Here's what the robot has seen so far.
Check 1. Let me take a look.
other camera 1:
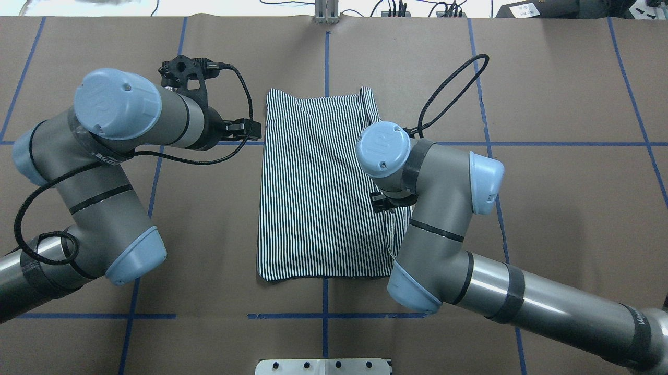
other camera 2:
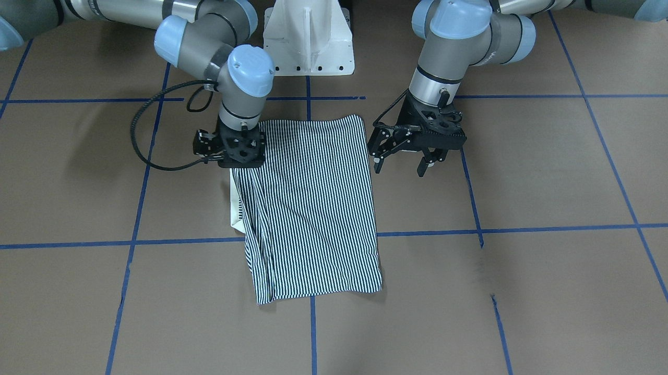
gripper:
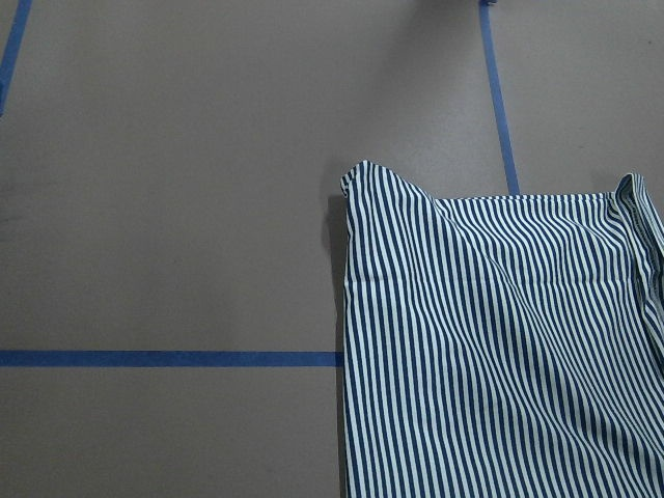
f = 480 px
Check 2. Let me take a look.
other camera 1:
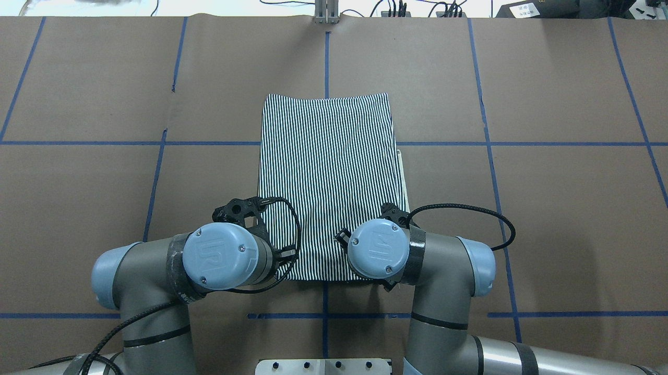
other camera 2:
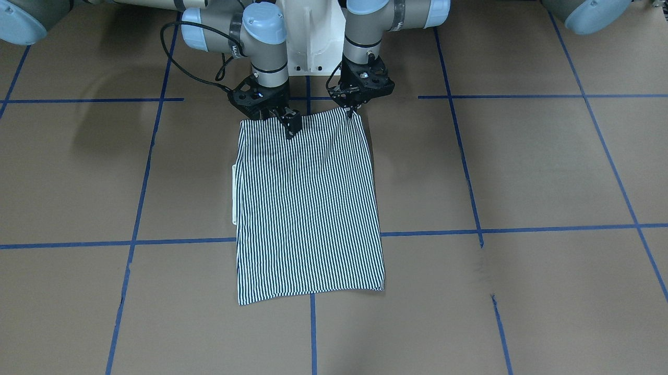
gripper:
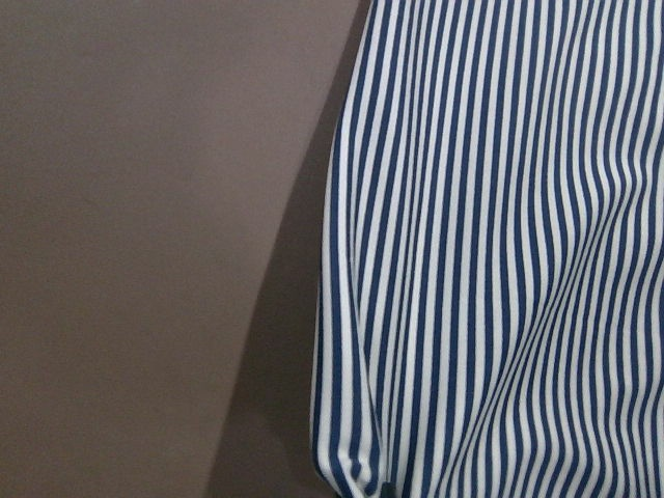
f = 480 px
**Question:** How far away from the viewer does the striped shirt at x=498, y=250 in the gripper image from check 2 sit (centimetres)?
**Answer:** It's about 22.1cm away.

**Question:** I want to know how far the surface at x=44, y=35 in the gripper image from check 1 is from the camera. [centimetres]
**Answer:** About 37.6cm.

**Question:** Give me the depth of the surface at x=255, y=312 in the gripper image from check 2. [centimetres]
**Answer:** 20.9cm.

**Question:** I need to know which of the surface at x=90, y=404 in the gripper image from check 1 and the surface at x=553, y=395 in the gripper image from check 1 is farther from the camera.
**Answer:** The surface at x=553, y=395 in the gripper image from check 1.

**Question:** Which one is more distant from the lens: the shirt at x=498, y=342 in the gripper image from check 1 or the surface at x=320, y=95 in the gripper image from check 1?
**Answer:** The surface at x=320, y=95 in the gripper image from check 1 is farther.

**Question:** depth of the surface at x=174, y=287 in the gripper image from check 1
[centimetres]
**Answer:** Estimated at 32.4cm.

